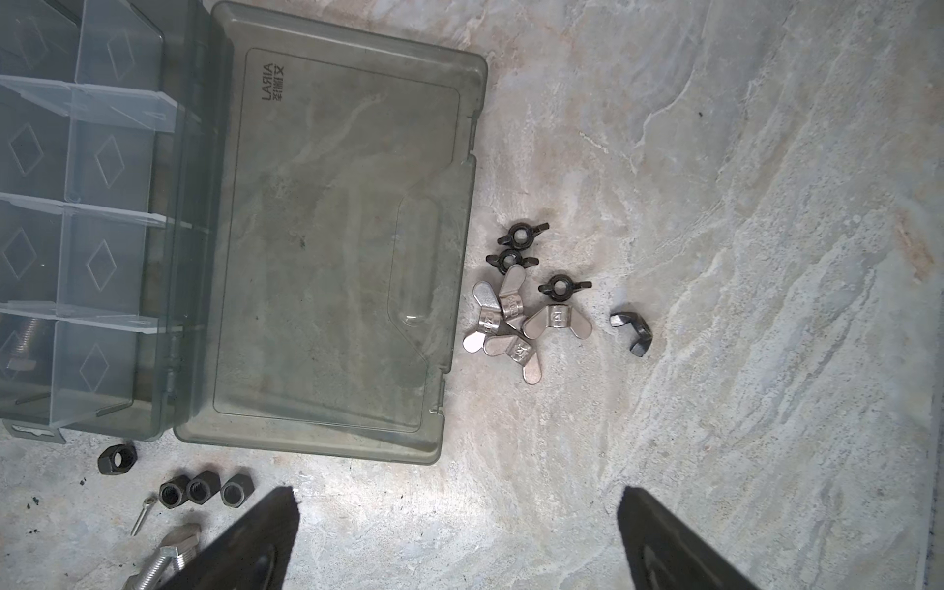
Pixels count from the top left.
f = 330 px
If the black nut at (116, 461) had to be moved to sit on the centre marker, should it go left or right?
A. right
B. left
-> A
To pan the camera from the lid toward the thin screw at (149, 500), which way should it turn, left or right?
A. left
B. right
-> A
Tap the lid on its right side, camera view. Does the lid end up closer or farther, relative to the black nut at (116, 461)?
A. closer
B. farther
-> A
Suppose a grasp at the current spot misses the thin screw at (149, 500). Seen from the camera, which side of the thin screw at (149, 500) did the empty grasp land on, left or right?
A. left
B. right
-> B
